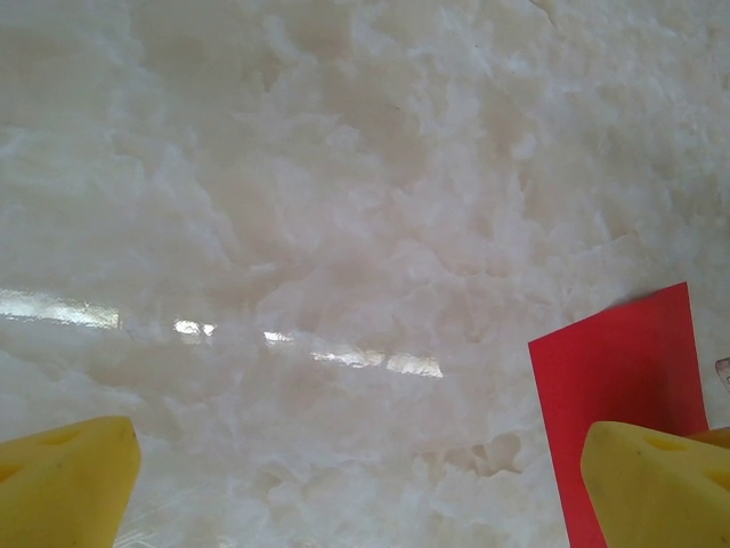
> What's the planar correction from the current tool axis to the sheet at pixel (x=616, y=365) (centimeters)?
19.4 cm right and 13.6 cm down
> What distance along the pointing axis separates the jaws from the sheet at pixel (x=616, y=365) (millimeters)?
about 207 mm
